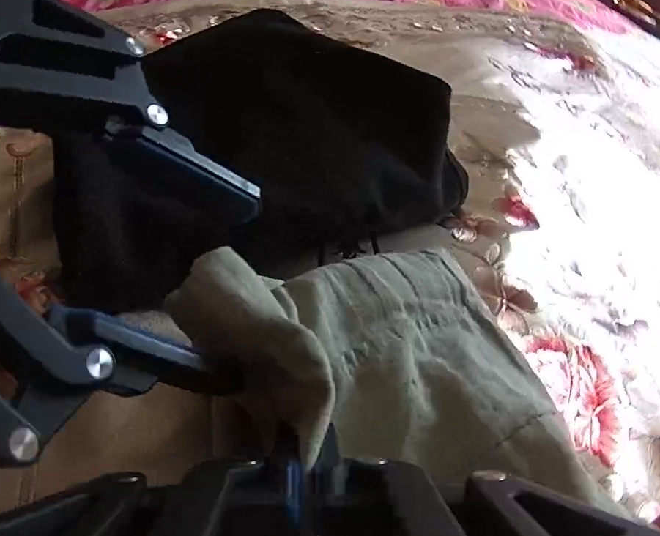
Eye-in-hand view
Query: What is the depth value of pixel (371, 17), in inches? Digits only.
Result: 26.8
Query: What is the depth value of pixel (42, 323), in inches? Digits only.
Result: 4.1
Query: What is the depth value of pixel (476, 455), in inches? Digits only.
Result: 6.6
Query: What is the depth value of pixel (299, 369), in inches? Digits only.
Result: 4.8
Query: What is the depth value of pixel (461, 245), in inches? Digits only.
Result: 12.3
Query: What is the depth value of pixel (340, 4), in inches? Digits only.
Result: 27.8
